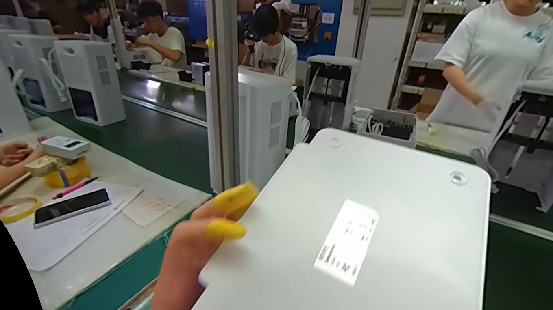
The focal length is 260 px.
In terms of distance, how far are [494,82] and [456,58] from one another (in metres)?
0.217

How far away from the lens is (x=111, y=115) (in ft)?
4.327

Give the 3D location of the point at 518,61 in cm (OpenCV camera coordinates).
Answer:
(110.8, -42.9, 120.6)

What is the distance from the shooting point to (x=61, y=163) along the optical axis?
0.781 metres

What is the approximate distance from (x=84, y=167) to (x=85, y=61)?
0.604m

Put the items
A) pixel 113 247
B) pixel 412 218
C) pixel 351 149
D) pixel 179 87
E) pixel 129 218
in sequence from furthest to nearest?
pixel 179 87 → pixel 129 218 → pixel 113 247 → pixel 351 149 → pixel 412 218

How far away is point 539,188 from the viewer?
849mm

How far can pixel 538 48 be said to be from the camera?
3.984 ft

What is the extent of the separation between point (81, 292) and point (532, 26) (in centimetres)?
188.7

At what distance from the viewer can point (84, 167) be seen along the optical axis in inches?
33.10

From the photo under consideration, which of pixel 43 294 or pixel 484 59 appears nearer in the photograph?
pixel 43 294

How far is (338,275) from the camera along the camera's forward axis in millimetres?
153

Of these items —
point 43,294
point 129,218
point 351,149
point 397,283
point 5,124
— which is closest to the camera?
point 397,283

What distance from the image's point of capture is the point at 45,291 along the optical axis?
0.494 metres

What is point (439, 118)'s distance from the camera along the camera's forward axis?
1.527 m

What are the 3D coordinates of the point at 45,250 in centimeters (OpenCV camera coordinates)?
(-50.7, 21.0, 57.9)

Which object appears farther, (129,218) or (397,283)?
(129,218)

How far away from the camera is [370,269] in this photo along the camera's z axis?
152 mm

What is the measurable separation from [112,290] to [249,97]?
0.485 metres

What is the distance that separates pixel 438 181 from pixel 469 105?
4.970 ft

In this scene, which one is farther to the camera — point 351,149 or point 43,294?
point 43,294

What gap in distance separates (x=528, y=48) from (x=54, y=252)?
191.5 centimetres

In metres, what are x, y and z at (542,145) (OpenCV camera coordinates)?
(0.765, -0.026, 0.758)
